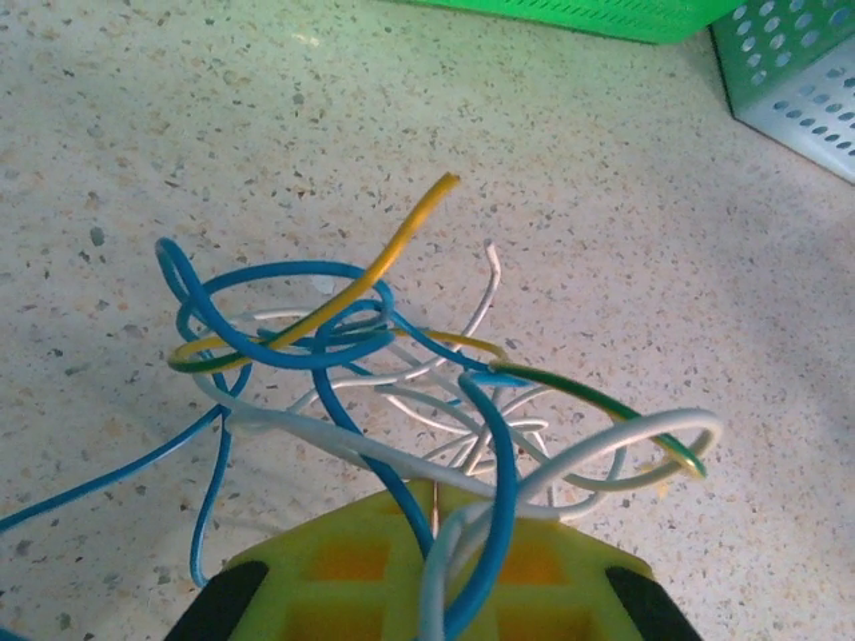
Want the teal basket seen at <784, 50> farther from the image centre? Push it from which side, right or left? Left
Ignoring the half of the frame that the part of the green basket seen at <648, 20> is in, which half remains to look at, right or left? Left
